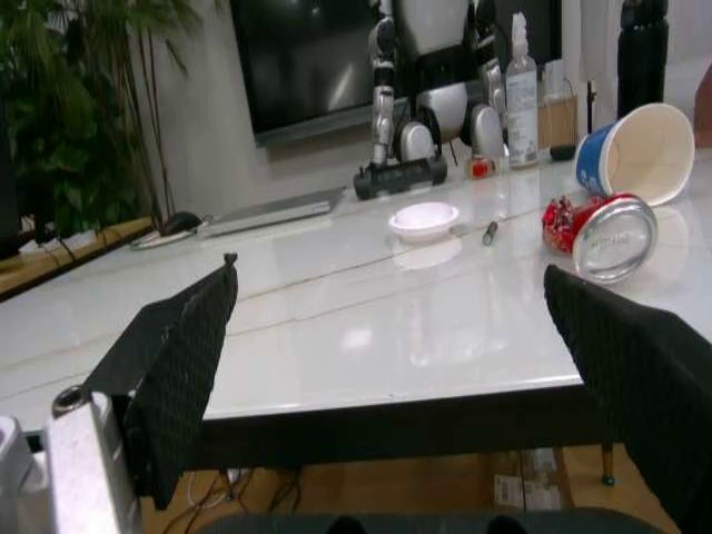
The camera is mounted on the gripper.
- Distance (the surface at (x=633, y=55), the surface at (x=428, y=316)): 28 in.
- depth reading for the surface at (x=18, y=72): 84 in.
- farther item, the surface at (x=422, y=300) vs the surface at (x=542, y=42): The surface at (x=542, y=42).
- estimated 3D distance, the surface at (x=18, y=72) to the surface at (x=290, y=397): 112 in.
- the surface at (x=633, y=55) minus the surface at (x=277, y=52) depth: -68 in.
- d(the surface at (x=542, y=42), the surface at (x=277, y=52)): 67 in.
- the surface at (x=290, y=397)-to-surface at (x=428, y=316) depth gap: 2 in.
